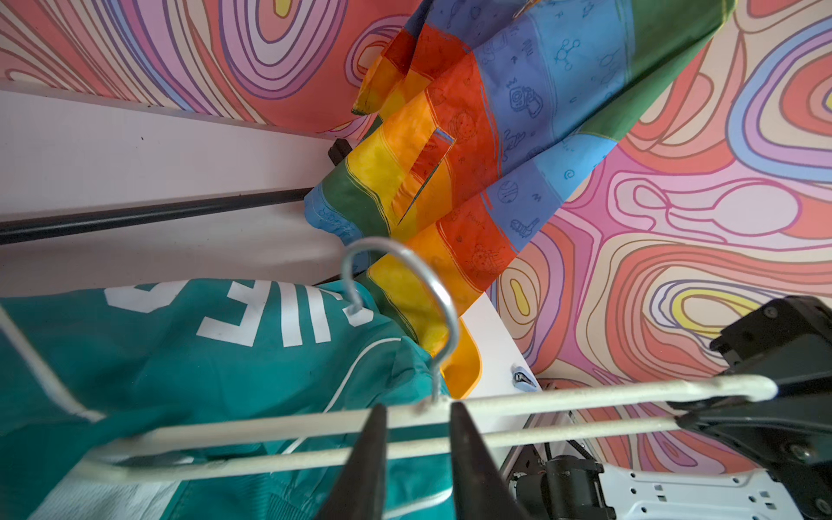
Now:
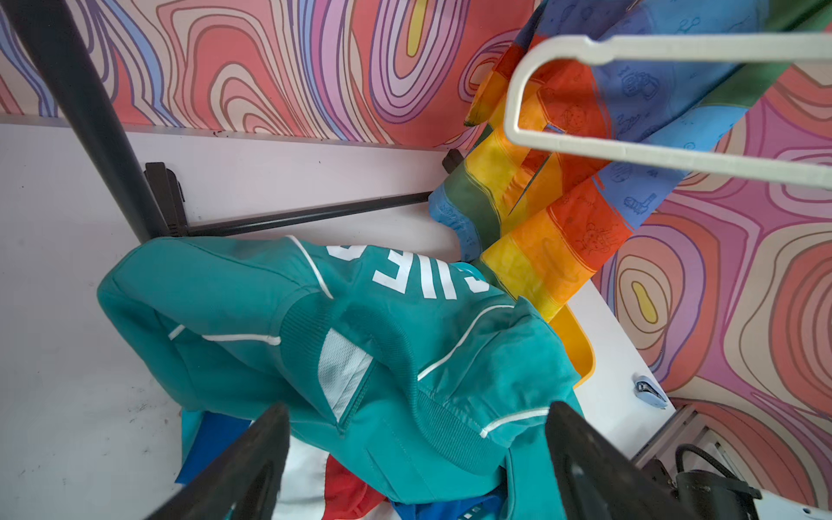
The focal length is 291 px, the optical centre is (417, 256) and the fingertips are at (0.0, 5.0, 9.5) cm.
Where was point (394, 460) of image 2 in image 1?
out of view
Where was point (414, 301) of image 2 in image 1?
[268, 355]
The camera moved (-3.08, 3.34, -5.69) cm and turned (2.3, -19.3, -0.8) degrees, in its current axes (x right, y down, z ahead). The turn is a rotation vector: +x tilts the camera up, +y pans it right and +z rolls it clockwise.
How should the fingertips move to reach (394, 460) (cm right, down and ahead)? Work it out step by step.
Match in image 1: out of view, so can't triangulate
Estimated depth ≈ 23.2 cm
Right of the camera ≈ -1.9 cm
Down from the camera ≈ 15.3 cm
From the fingertips = (right, down, depth) - fingertips = (-1.9, 15.3, 23.2) - (0.0, 5.0, 9.5) = (-1.9, 10.3, 13.7) cm
If I closed now, would that point be between the fingertips? no
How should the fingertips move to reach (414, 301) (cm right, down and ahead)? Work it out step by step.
Match in image 1: (268, 355)
Lens distortion: small
Without the rotation = (268, 355) rotated by (-2.3, 19.3, 0.8) degrees = (375, 356)
Shift in y = 356 - 301 = 55 px
Pixels from centre = 356 - 256 = 100 px
Depth = (focal length × move down - pixels from centre × move ahead) / shift = (291 × 3.34 - 100 × (-5.69)) / 55 = (971.94 - (-569)) / 55 = 1540.94 / 55 = 28.0 cm
Right of the camera ≈ -0.3 cm
Down from the camera ≈ 4.1 cm
From the fingertips = (right, down, depth) - fingertips = (-0.3, 4.1, 28.0) - (0.0, 5.0, 9.5) = (-0.3, -0.9, 18.5) cm
If I closed now, would that point be between the fingertips? no
